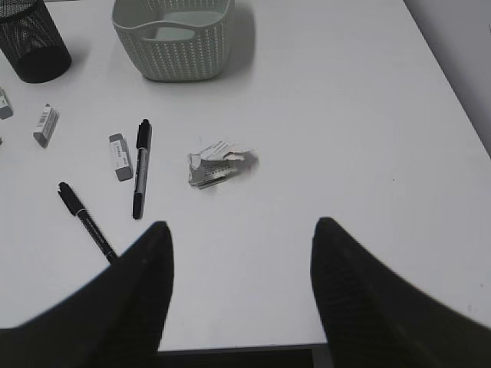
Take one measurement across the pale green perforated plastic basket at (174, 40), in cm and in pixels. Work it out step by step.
Actual size ≈ 13.7 cm
Edge pixels: (120, 40), (231, 40)
Size in the image = 231 − 120 = 111 px
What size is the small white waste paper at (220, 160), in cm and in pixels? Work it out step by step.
Actual size ≈ 7.0 cm
Edge pixels: (189, 175), (247, 149)
Size in the image = √((247 − 189)² + (175 − 149)²) = 64 px
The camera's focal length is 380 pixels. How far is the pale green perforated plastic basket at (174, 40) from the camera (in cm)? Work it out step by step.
Distance from the camera = focal length × actual size ÷ size in the image = 380 × 13.7 ÷ 111 = 46.9 cm
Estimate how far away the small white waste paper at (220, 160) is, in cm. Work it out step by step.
Distance from the camera = focal length × actual size ÷ size in the image = 380 × 7.0 ÷ 64 = 41.6 cm
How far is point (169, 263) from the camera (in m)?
0.12
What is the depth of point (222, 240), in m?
0.37
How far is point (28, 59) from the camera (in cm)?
51.0
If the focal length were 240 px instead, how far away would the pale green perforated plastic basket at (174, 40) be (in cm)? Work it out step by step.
Distance from the camera = focal length × actual size ÷ size in the image = 240 × 13.7 ÷ 111 = 29.6 cm
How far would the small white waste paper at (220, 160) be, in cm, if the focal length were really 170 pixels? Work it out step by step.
Distance from the camera = focal length × actual size ÷ size in the image = 170 × 7.0 ÷ 64 = 18.6 cm
